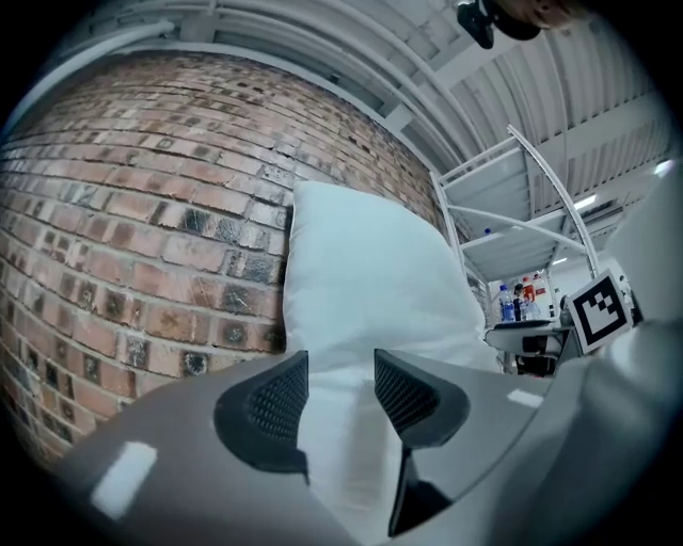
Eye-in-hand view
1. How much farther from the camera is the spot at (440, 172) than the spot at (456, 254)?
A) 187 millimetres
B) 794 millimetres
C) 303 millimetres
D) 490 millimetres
B
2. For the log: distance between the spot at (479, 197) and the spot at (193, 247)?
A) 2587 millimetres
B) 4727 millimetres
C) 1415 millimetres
C
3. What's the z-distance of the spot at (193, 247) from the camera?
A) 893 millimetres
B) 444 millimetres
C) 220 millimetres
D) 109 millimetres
C
